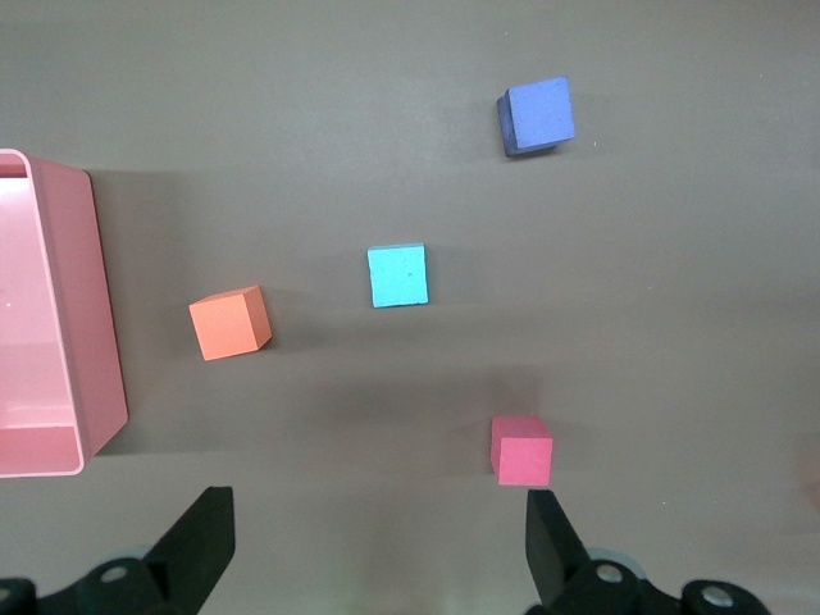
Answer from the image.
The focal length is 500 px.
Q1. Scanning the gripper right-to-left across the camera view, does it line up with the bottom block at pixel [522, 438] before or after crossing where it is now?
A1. Before

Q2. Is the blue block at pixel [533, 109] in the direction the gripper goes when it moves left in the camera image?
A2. No

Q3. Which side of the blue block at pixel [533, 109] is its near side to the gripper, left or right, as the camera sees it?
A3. Left

